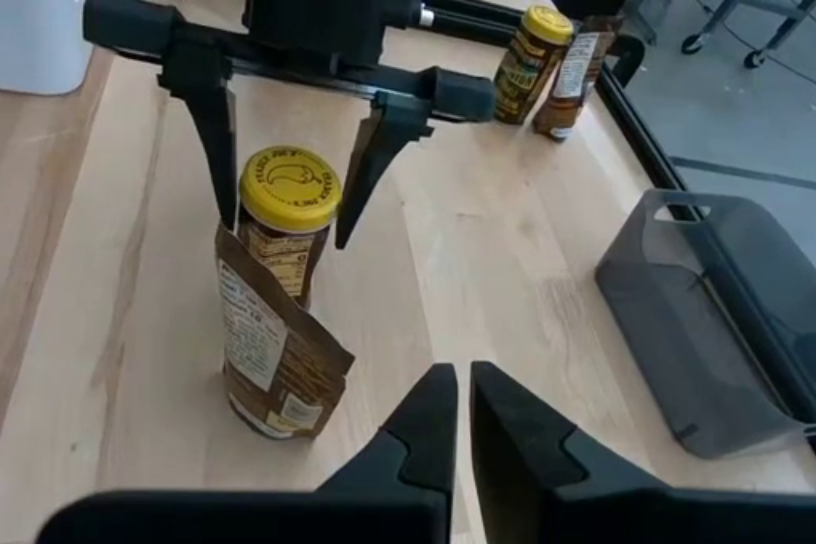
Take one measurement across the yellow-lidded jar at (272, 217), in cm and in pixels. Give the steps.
True span ≈ 4.3 cm
Opposite edges: (241, 208), (326, 235)
Span in pixels = √((326 − 241)² + (235 − 208)²) = 89 px
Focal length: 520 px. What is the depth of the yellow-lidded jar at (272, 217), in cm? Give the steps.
Depth = focal length × true span ÷ span in pixels = 520 × 4.3 ÷ 89 = 25.1 cm
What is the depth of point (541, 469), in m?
0.063
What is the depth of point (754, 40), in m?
3.498
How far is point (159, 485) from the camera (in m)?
0.256
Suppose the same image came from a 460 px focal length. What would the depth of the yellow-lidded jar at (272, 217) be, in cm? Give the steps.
Depth = focal length × true span ÷ span in pixels = 460 × 4.3 ÷ 89 = 22.2 cm
